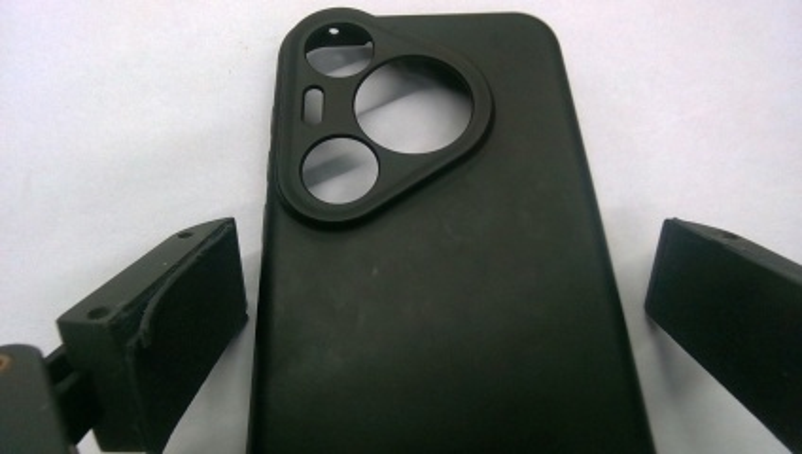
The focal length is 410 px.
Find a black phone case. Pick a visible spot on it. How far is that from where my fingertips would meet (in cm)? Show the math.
Where the fingertips would meet: pixel (437, 234), depth ~ 11.2 cm
Black phone case: pixel (443, 341), depth ~ 8.3 cm
Ahead = object depth - fingertip depth = 8.3 - 11.2 = -2.9 cm
Right of the fingertips ~ -0.1 cm
Down from the fingertips ~ 2.1 cm
Straight-line distance = sqrt(ahead**2 + right**2 + down**2) = sqrt((-2.9)**2 + (-0.1)**2 + 2.1**2) = 3.6 cm
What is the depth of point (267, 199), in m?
0.096
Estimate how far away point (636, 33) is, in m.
0.126
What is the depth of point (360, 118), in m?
0.114
